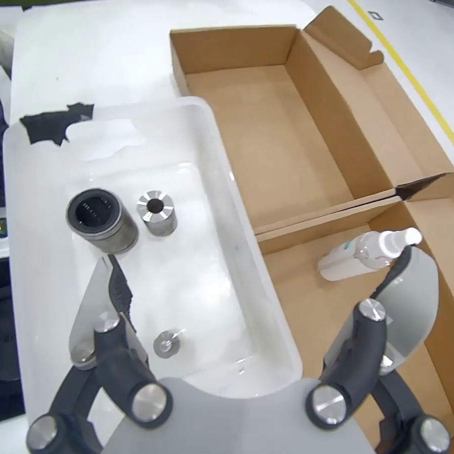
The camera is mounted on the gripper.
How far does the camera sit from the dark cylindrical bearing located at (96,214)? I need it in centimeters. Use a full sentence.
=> Measured from the camera, the dark cylindrical bearing located at (96,214) is 25.7 cm away.
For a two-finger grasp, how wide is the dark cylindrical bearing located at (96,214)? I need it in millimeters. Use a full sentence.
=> To fit around the dark cylindrical bearing located at (96,214), the fingers should spread 48 mm.
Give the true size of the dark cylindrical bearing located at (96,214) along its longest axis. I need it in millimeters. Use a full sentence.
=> In real life, the dark cylindrical bearing located at (96,214) is about 75 mm long.
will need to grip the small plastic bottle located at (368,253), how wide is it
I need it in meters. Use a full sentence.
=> Measured across, the small plastic bottle located at (368,253) comes to 0.038 m.
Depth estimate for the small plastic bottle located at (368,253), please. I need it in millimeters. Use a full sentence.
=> From the viewpoint of this photo, the small plastic bottle located at (368,253) is 226 mm away.
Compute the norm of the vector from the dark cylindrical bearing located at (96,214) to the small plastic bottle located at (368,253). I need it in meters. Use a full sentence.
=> The Euclidean distance from the dark cylindrical bearing located at (96,214) to the small plastic bottle located at (368,253) measures 0.283 m.
